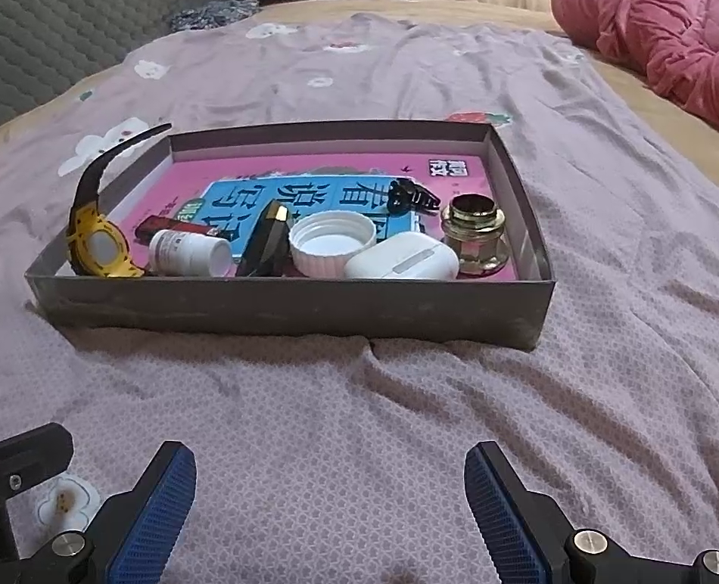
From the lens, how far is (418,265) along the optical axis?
232 mm

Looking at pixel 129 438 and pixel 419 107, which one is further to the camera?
pixel 419 107

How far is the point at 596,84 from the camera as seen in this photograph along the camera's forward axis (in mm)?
568

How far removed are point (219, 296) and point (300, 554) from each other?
0.129m

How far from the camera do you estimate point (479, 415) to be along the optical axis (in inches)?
7.73

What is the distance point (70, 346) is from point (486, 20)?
4.275ft

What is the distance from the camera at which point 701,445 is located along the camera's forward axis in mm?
169

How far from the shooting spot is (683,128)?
1.752 ft

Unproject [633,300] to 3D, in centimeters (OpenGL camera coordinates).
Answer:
(16.3, -0.2, -24.4)

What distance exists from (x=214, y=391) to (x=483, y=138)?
0.304 metres

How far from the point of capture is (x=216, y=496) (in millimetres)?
166

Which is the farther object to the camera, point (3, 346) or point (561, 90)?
point (561, 90)

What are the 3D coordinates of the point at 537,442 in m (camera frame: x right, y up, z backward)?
(0.075, -0.062, -0.179)

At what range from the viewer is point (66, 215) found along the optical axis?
0.357 metres

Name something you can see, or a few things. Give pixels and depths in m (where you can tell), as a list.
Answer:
- small glass jar (474, 230)
- white pill bottle (190, 254): 0.252 m
- white cap (331, 242): 0.270 m
- white earbud case (403, 259): 0.236 m
- shallow grey box (297, 309): 0.226 m
- black hair clip (409, 197): 0.314 m

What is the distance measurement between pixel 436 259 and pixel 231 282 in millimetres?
102

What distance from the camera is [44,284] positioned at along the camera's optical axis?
0.778 ft
